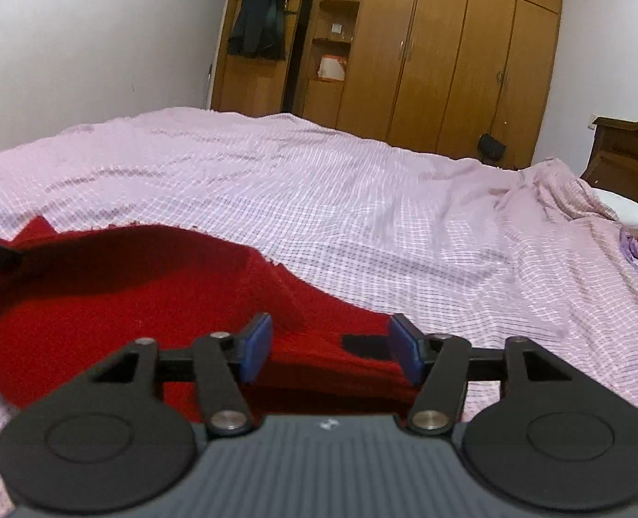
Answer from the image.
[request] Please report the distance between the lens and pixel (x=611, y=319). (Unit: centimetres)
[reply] It's 33.4 centimetres away.
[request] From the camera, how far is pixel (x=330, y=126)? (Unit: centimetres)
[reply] It's roughly 266.0 centimetres from the lens.
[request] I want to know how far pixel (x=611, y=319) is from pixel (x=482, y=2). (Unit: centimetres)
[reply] It's about 272.5 centimetres.
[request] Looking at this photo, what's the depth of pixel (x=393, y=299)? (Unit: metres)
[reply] 0.350 metres or so.
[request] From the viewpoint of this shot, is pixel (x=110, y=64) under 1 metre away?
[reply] No.
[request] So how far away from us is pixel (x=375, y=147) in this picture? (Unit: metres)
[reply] Roughly 1.156 metres.
